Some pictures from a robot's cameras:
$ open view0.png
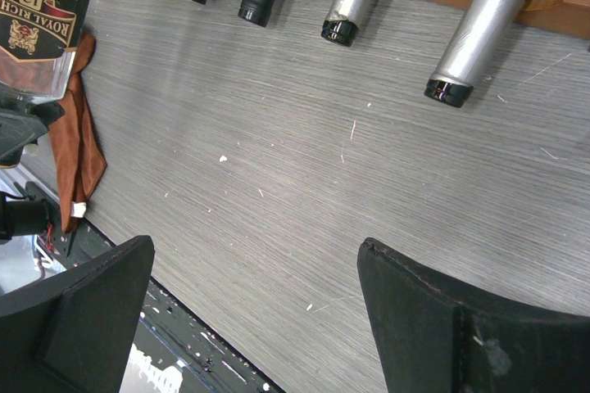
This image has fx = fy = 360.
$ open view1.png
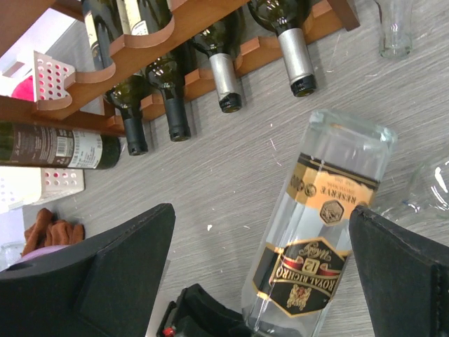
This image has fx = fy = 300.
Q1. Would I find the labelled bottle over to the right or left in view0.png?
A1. left

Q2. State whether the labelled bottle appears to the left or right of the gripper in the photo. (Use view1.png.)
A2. left

